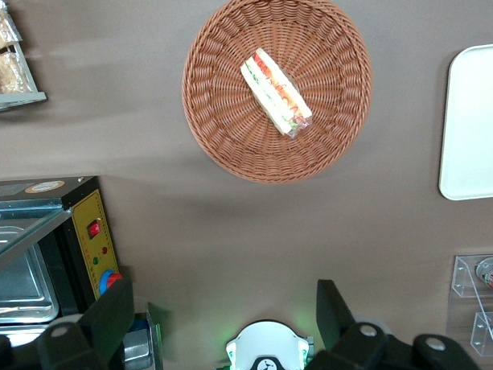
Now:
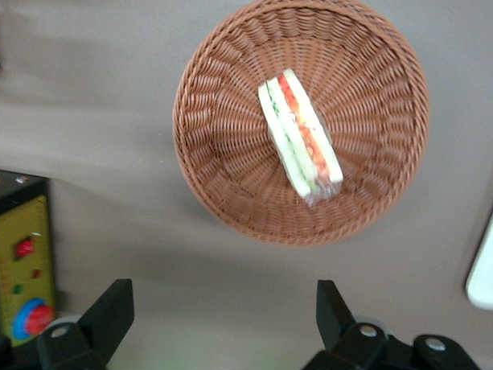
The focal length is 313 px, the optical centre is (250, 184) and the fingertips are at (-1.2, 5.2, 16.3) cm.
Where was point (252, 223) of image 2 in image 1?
[259, 170]
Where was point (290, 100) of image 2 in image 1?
[265, 70]
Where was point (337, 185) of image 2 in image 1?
[308, 119]
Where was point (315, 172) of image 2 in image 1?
[291, 114]
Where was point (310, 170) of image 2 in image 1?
[288, 113]
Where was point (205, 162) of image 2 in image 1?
[213, 132]
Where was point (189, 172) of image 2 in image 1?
[203, 142]
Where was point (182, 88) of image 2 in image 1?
[185, 80]
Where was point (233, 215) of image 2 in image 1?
[243, 168]
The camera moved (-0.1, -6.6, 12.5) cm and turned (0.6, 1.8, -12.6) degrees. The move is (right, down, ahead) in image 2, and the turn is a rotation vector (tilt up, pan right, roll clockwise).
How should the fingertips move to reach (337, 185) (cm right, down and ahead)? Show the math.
In image 1: (308, 119)
Lens distortion: small
Without the rotation = (308, 119) rotated by (-0.6, -1.8, 12.6) degrees = (310, 136)
Parallax in y = 136 − 185 = -49 px
Pixels from centre = 136 − 184 = -48 px
Depth = (focal length × move down − pixels from centre × move ahead) ÷ parallax = (313 × (-6.6) − (-48) × 12.5) ÷ (-49) = (-2065.8 − (-600)) ÷ (-49) = -1465.8 ÷ (-49) = 29.9 cm
Right of the camera = (x − centre x) × depth ÷ focal length = (337 − 250) × 29.9 ÷ 313 = 8.3 cm
Down from the camera = (y − centre y) × depth ÷ focal length = (185 − 184) × 29.9 ÷ 313 = 0.1 cm
From the fingertips = (right, down, depth) − fingertips = (8.3, 0.1, 29.9) − (-1.2, 5.2, 16.3) = (9.5, -5.1, 13.6) cm
Between the fingers? no
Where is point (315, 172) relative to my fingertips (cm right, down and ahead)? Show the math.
In image 1: (291, 114)
Lens distortion: small
Without the rotation = (291, 114) rotated by (-0.6, -1.8, 12.6) degrees = (295, 127)
Parallax in y = 127 − 172 = -45 px
Pixels from centre = 127 − 184 = -57 px
Depth = (focal length × move down − pixels from centre × move ahead) ÷ parallax = (313 × (-6.6) − (-57) × 12.5) ÷ (-45) = (-2065.8 − (-712.5)) ÷ (-45) = -1353.3 ÷ (-45) = 30.1 cm
Right of the camera = (x − centre x) × depth ÷ focal length = (315 − 250) × 30.1 ÷ 313 = 6.3 cm
Down from the camera = (y − centre y) × depth ÷ focal length = (172 − 184) × 30.1 ÷ 313 = -1.2 cm
From the fingertips = (right, down, depth) − fingertips = (6.3, -1.2, 30.1) − (-1.2, 5.2, 16.3) = (7.5, -6.4, 13.8) cm
Between the fingers? no
